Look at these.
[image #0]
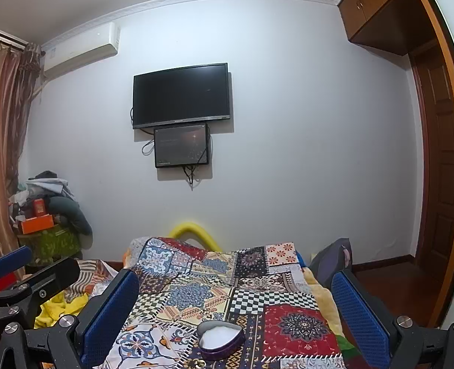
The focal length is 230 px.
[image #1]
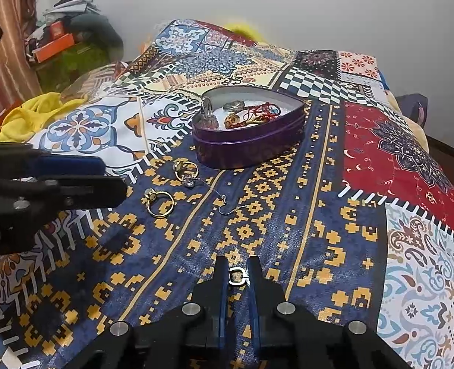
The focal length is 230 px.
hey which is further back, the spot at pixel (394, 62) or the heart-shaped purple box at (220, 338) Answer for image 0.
the spot at pixel (394, 62)
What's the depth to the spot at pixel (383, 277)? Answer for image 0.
approx. 1.53 meters
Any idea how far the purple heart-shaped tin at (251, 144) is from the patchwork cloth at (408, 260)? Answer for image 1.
approx. 0.14 meters
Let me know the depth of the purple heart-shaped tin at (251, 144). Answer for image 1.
approx. 0.17 meters
